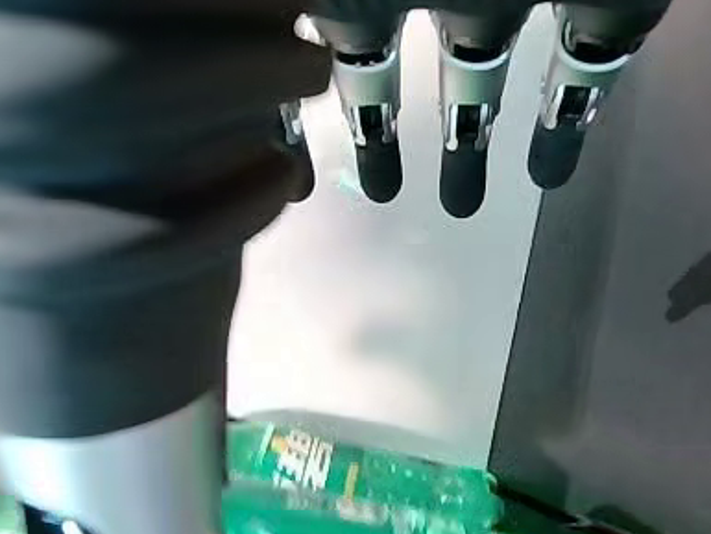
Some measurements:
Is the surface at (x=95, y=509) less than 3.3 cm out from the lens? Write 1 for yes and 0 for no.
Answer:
0
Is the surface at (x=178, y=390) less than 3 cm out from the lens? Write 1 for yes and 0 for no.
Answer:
0
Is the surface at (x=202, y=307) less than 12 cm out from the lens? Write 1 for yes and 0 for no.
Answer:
1
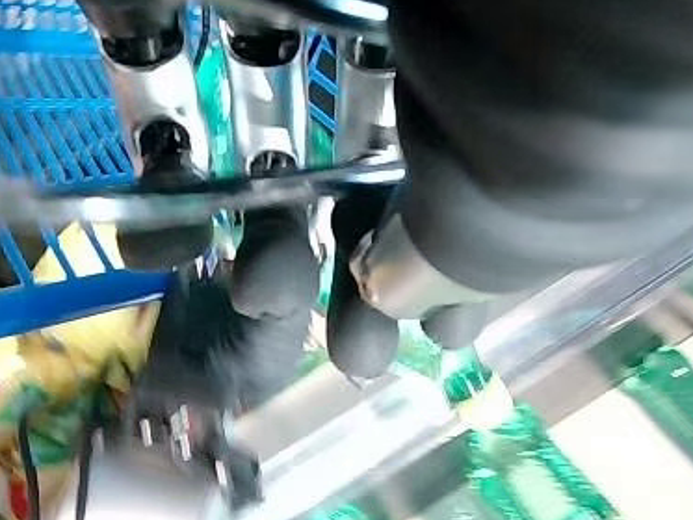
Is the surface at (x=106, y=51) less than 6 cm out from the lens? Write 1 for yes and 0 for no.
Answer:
0
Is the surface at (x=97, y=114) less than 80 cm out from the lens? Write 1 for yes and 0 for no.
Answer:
1
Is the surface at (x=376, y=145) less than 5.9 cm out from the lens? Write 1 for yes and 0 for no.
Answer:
0
